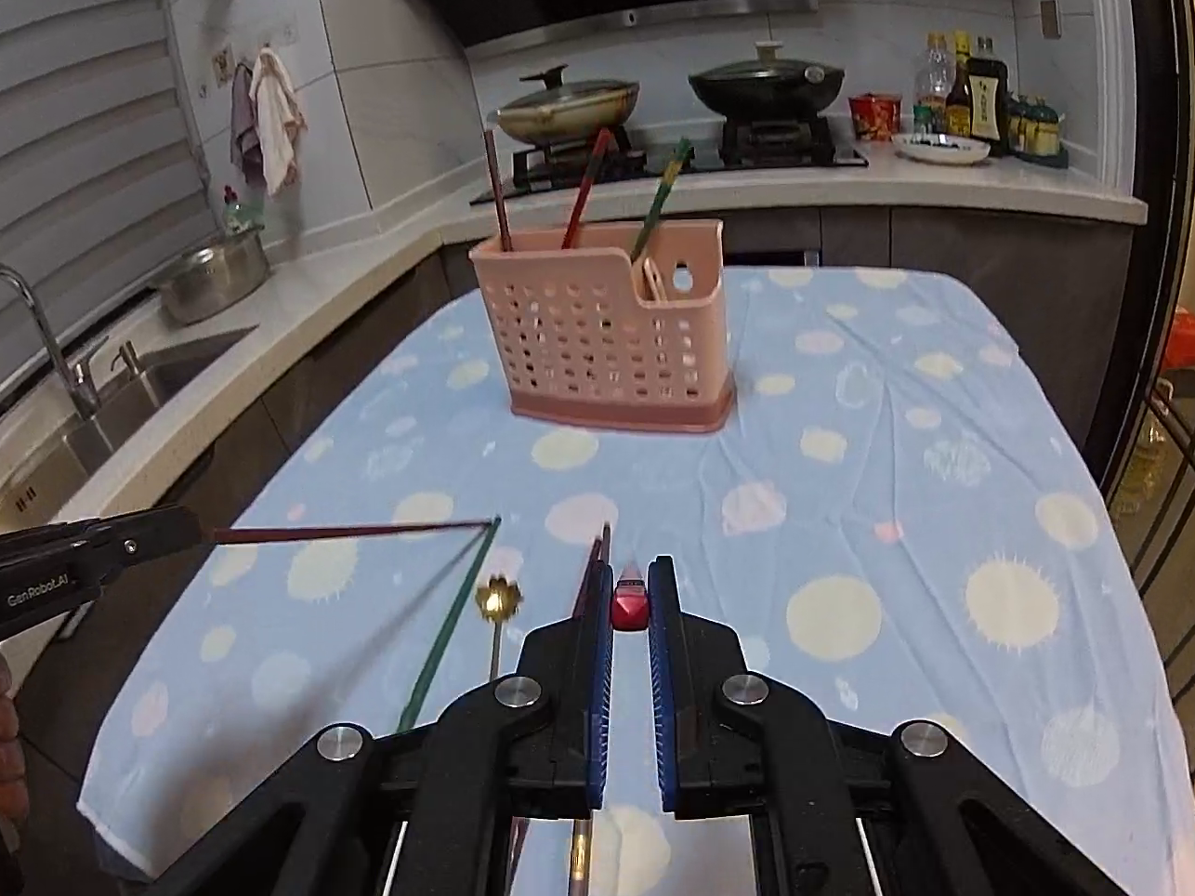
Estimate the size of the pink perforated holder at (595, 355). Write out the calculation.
Real size ≈ 16.0 cm
Edge pixels: (594, 224), (610, 426)
Size in pixels = sqrt((610 - 594)^2 + (426 - 224)^2) = 203 px
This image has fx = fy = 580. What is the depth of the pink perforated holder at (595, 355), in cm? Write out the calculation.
Distance = focal length * real size / size in pixels = 580 * 16.0 / 203 = 45.7 cm
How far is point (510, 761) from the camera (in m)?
0.069
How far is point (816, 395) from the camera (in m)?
0.449
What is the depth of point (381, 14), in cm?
90.2
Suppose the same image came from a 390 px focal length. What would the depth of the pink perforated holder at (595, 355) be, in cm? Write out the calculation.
Distance = focal length * real size / size in pixels = 390 * 16.0 / 203 = 30.7 cm
